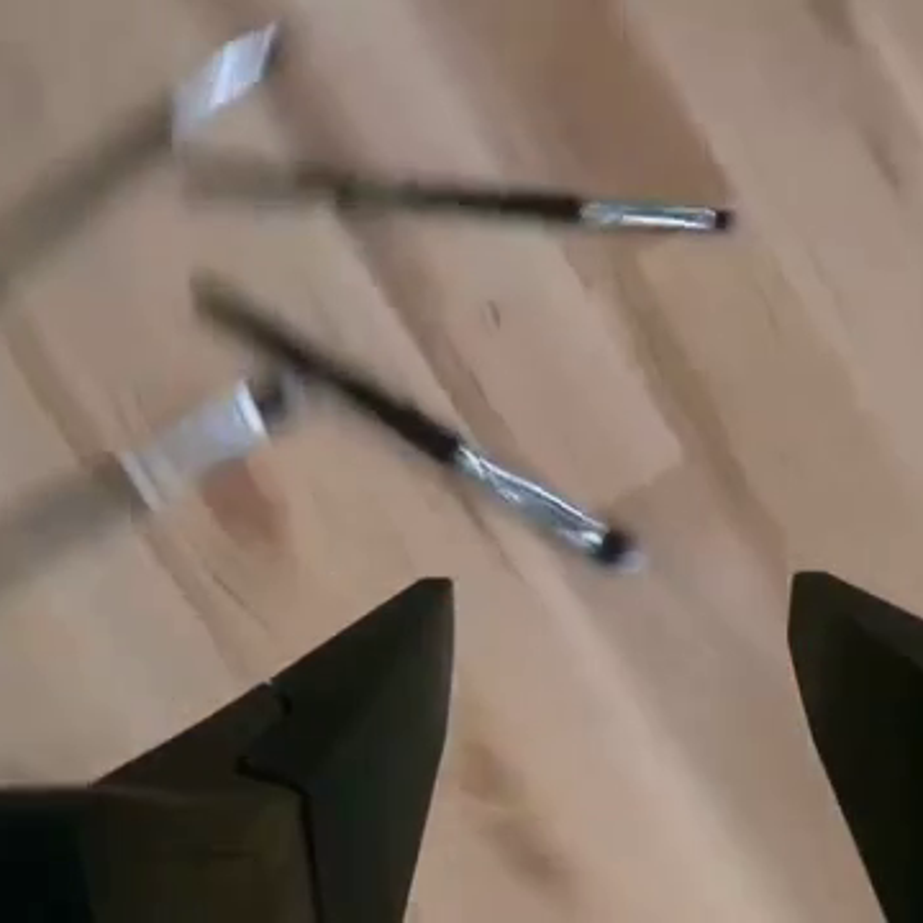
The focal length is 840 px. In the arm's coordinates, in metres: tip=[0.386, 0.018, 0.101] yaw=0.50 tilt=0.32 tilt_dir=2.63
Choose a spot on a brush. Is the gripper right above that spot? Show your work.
Brush: pixel (583, 534)
Going straight down, the gripper lands at: (672, 497)
Gap right in the picture ≈ -0.023 m
Gap up in the picture ≈ -0.010 m
Picture right, in the arm's axes = (cos(yaw), sin(yaw)) = (cos(0.50), sin(0.50)) = (0.878, 0.479)
Picture up, in the arm's axes = (-sin(yaw), cos(yaw)) = (-0.479, 0.878)
Move = gap right × picture right + gap up × picture up = -0.023 × (0.878, 0.479) + (-0.010) × (-0.479, 0.878) = (-0.015, -0.020) m
Goal = tip + move = (0.386, 0.018) + (-0.015, -0.020) = (0.371, -0.002) m
Length of the move = √((-0.015)² + (-0.020)²) = 0.025 m
Lined up (within 0.02 m)? 0.025 ≥ 0.02, so no
